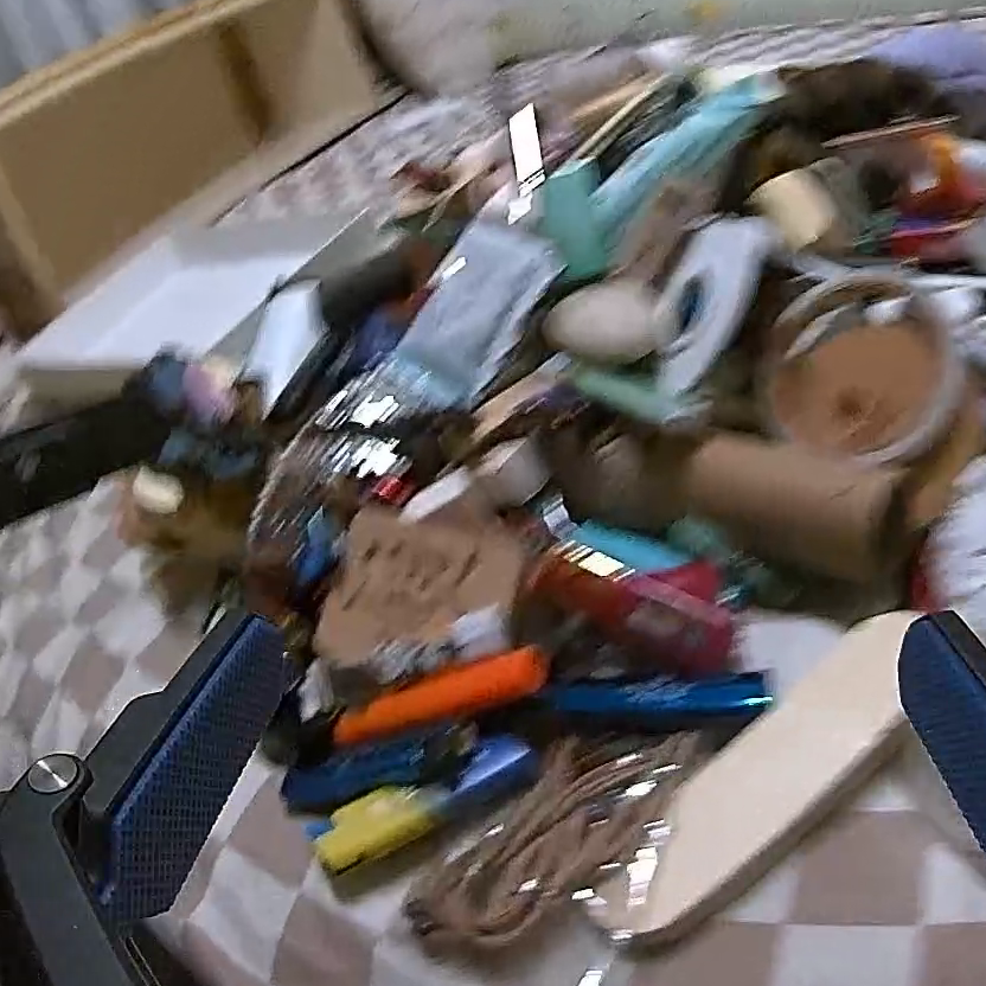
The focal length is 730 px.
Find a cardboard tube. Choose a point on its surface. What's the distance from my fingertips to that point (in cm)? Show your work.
Where the fingertips would meet: pixel (601, 609), depth: about 12.9 cm
Cardboard tube: pixel (801, 508), depth: about 24.6 cm
Ahead = object depth - fingertip depth = 24.6 - 12.9 = 11.7 cm
Right of the fingertips: about 7.1 cm
Down from the fingertips: about -0.1 cm
Total distance = sqrt(ahead^2 + right^2 + down^2) = sqrt(11.7^2 + 7.1^2 + (-0.1)^2) = 13.7 cm
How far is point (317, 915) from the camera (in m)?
0.189
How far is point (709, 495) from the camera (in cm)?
27.3
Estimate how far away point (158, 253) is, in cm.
73.1
